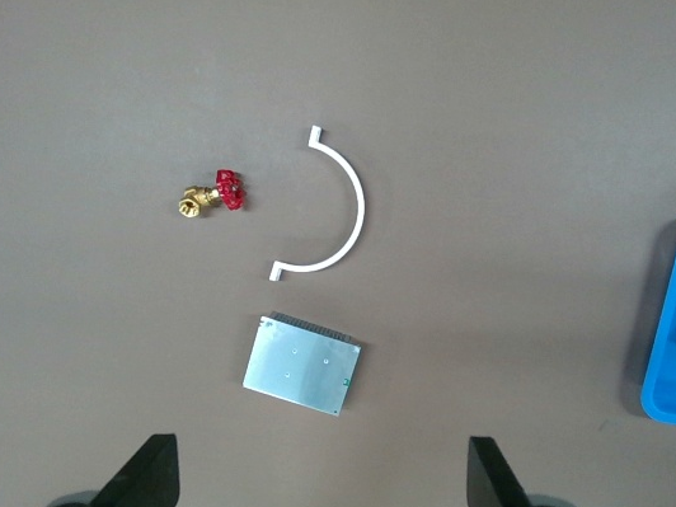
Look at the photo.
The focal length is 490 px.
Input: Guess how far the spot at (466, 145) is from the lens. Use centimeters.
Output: about 61.0 cm
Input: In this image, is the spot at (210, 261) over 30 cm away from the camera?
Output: yes
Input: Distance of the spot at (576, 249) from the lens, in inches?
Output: about 24.2 in
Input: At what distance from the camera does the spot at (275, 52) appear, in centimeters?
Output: about 61.5 cm
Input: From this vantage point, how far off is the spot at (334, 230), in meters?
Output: about 0.634 m
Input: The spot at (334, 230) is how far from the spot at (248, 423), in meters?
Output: about 0.293 m
